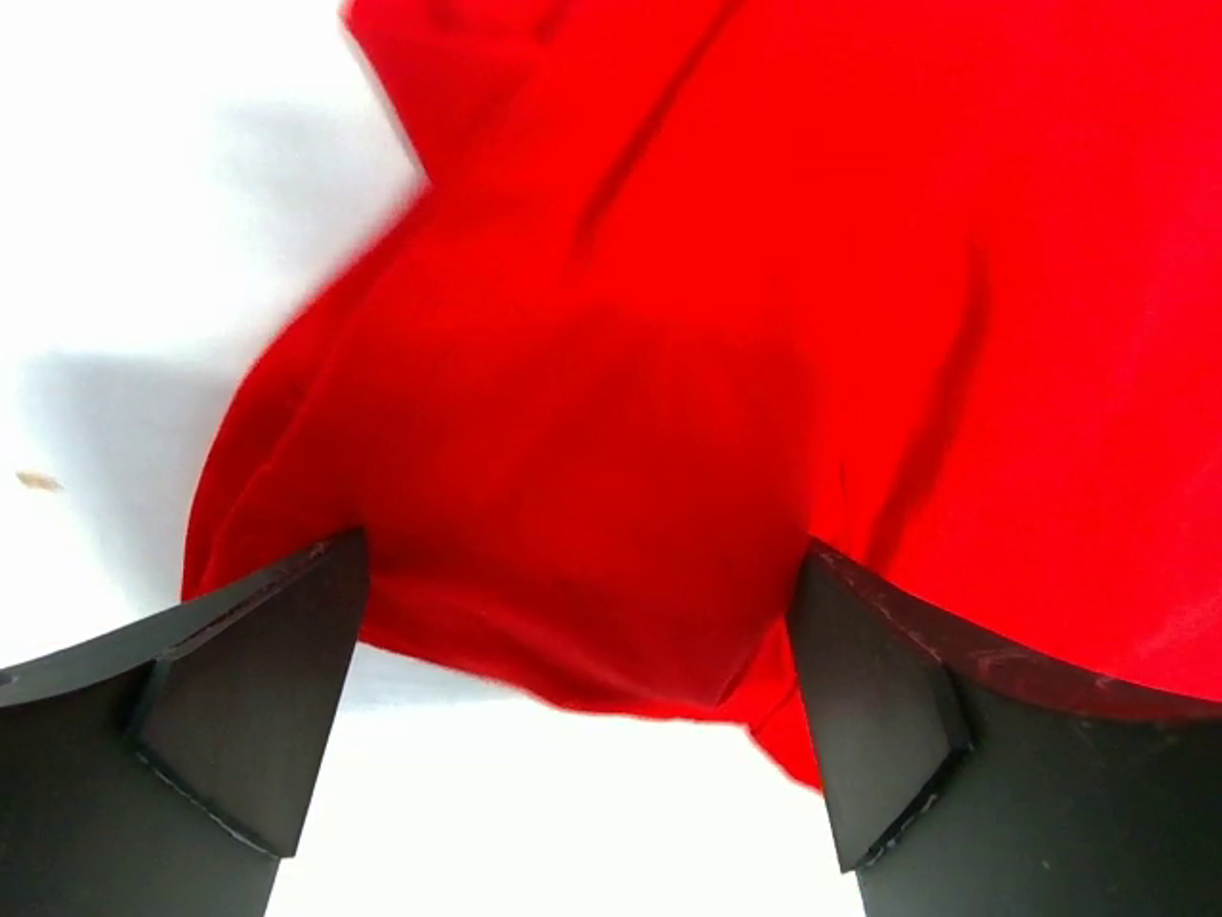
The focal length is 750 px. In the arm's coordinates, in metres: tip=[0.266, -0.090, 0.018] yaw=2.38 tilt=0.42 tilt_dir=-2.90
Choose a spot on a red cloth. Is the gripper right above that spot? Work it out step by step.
Red cloth: at (749, 277)
Spot straight below the gripper: (569, 550)
Error right in the image ≈ 0.033 m
Error up in the image ≈ 0.052 m
Image right, in the arm's axes = (cos(yaw), sin(yaw)) = (cos(2.38), sin(2.38)) = (-0.724, 0.690)
Image up, in the arm's axes = (-sin(yaw), cos(yaw)) = (-0.690, -0.724)
Move = error right × image right + error up × image up = 0.033 × (-0.724, 0.690) + 0.052 × (-0.690, -0.724) = (-0.060, -0.015) m
New position = tip + move = (0.266, -0.090) + (-0.060, -0.015) = (0.206, -0.105) m
Length of the move = √((-0.060)² + (-0.015)²) = 0.062 m
Lined up (within 0.02 m)? 0.062 ≥ 0.02, so no
